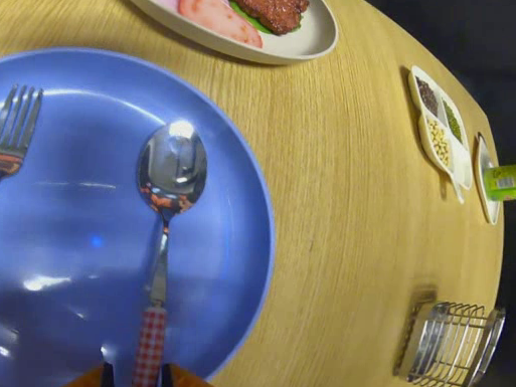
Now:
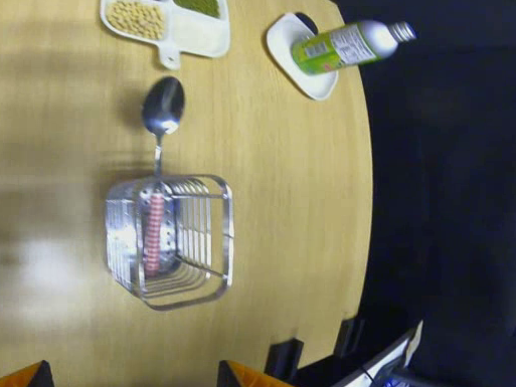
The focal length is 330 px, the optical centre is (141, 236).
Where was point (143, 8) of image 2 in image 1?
[439, 131]
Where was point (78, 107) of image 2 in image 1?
[412, 230]
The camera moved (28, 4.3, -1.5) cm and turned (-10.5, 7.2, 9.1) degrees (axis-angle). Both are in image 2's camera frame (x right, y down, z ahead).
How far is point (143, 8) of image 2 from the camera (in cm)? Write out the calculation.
Match in image 1: (439, 131)
Lens distortion: too large to triangulate
Depth by eye ~ 27.0 cm
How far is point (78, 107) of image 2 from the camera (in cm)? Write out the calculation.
Match in image 1: (412, 230)
Lens distortion: too large to triangulate
Depth by eye ~ 27.5 cm
